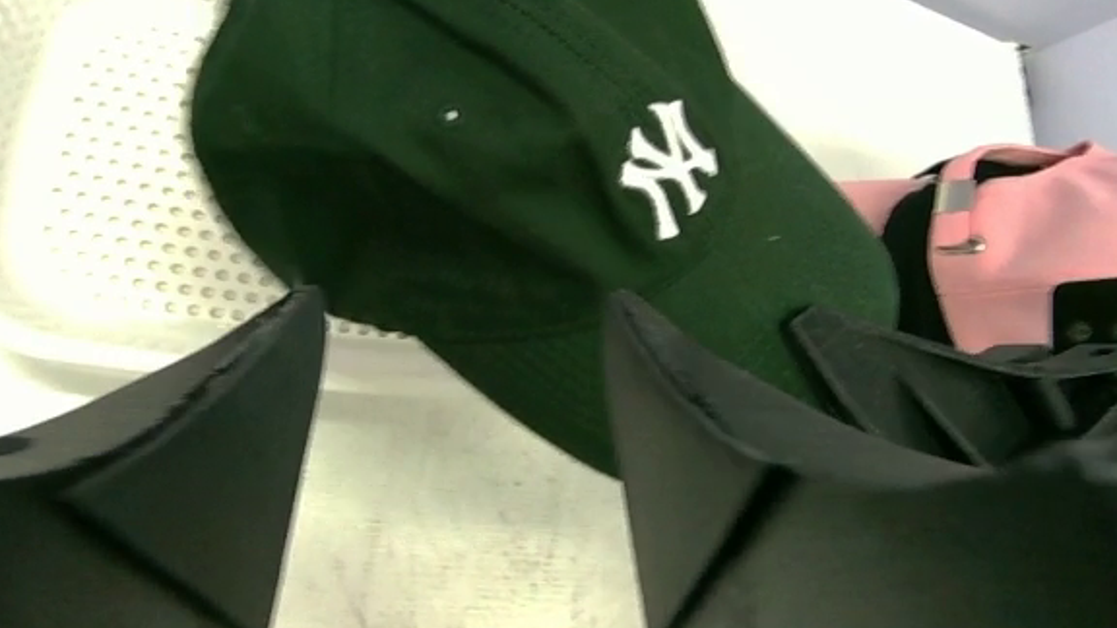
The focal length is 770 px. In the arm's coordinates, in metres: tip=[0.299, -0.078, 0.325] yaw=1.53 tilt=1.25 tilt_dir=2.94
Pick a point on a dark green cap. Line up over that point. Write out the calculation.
Dark green cap: pixel (472, 121)
Where the gripper would land: (244, 412)
Error right in the image ≈ 0.014 m
Error up in the image ≈ 0.057 m
Image right, in the arm's axes = (cos(yaw), sin(yaw)) = (cos(1.53), sin(1.53)) = (0.041, 0.999)
Image up, in the arm's axes = (-sin(yaw), cos(yaw)) = (-0.999, 0.041)
Move = error right · image right + error up · image up = 0.014 · (0.041, 0.999) + 0.057 · (-0.999, 0.041) = (-0.056, 0.016) m
Goal = tip + move = (0.299, -0.078) + (-0.056, 0.016) = (0.243, -0.062) m
Distance to move = √((-0.056)² + 0.016²) = 0.058 m
Lined up to begin with (within 0.02 m)? 0.058 ≥ 0.02, so no
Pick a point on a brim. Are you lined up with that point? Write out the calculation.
Brim: pixel (792, 251)
Where the gripper would land: (244, 412)
Error right in the image ≈ 0.132 m
Error up in the image ≈ 0.038 m
Image right, in the arm's axes = (cos(yaw), sin(yaw)) = (cos(1.53), sin(1.53)) = (0.041, 0.999)
Image up, in the arm's axes = (-sin(yaw), cos(yaw)) = (-0.999, 0.041)
Move = error right · image right + error up · image up = 0.132 · (0.041, 0.999) + 0.038 · (-0.999, 0.041) = (-0.033, 0.133) m
Goal = tip + move = (0.299, -0.078) + (-0.033, 0.133) = (0.266, 0.055) m
Distance to move = √((-0.033)² + 0.133²) = 0.137 m
Lined up (within 0.02 m)? 0.137 ≥ 0.02, so no
